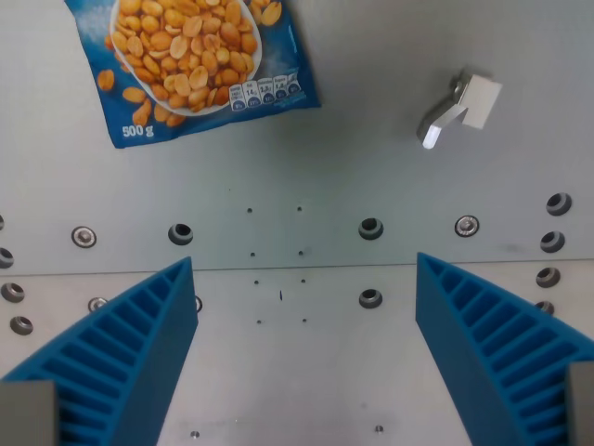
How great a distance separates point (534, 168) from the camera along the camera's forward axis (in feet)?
1.30

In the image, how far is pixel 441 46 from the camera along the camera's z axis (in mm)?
358

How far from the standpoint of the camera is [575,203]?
0.41m

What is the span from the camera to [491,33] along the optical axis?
356 millimetres

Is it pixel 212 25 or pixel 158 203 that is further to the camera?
pixel 158 203

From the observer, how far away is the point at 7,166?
39.0 centimetres

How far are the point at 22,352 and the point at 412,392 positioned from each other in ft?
1.07

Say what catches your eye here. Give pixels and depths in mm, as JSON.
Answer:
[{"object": "grey metal table", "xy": [306, 177], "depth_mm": 397}]

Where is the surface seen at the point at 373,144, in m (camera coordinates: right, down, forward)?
(0.052, -0.063, 0.387)

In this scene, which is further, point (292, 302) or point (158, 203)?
point (292, 302)

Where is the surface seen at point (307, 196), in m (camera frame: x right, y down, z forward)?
(0.007, -0.028, 0.404)

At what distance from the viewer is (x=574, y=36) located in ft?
1.17

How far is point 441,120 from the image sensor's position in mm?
359

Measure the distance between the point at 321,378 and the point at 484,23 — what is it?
299 millimetres

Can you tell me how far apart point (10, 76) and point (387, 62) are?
241 millimetres

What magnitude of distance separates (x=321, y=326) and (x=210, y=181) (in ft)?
0.49

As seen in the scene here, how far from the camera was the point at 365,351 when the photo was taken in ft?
1.54

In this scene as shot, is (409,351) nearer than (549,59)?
No
